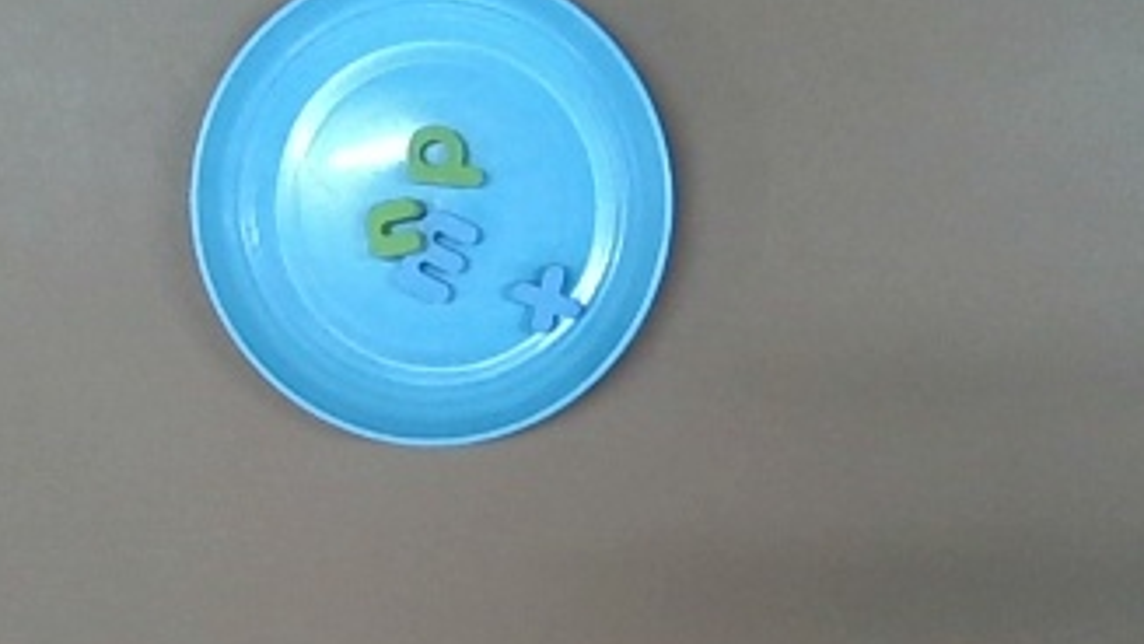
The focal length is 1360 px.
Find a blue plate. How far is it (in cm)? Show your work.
Position in the image: (432, 155)
Endpoints: (194, 201), (669, 201)
Size in the image = 669 - 194 = 475 px
Physical size: about 19.9 cm
Depth = focal length * physical size / size in the image = 1360 * 19.9 / 475 = 57.0 cm
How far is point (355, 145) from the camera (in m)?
0.574
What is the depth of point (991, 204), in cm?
57.6
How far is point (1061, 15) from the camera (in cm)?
56.1
